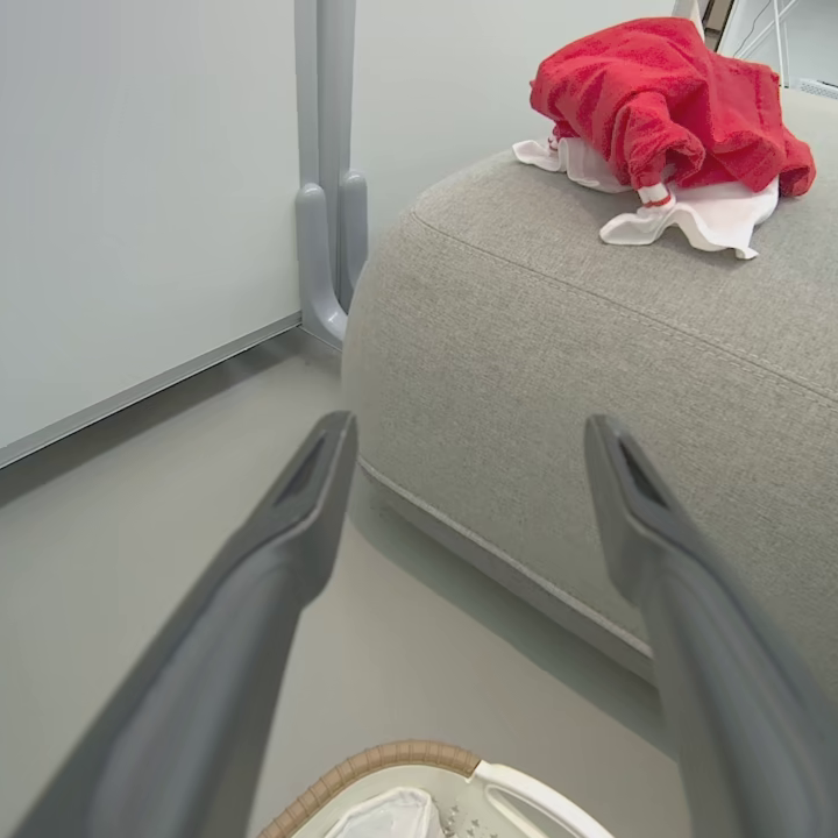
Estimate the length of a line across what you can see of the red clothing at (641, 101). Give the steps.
True size: about 16.5 cm
Opposite edges: (531, 96), (779, 108)
Size in pixels = sqrt((779 - 531)^2 + (108 - 96)^2) = 248 px
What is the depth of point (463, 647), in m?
0.489
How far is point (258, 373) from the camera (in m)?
0.739
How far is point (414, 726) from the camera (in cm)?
43.4
